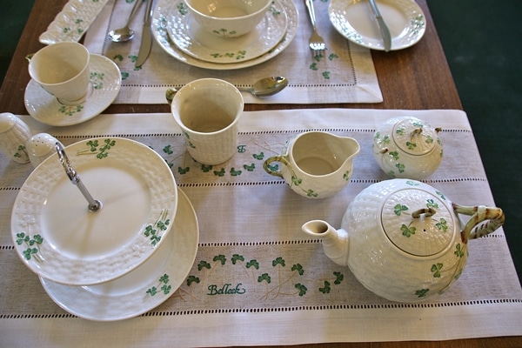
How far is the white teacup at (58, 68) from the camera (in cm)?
76.9
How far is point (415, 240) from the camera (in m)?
0.54
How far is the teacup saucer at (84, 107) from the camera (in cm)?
80.2
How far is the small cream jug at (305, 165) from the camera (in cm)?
67.6
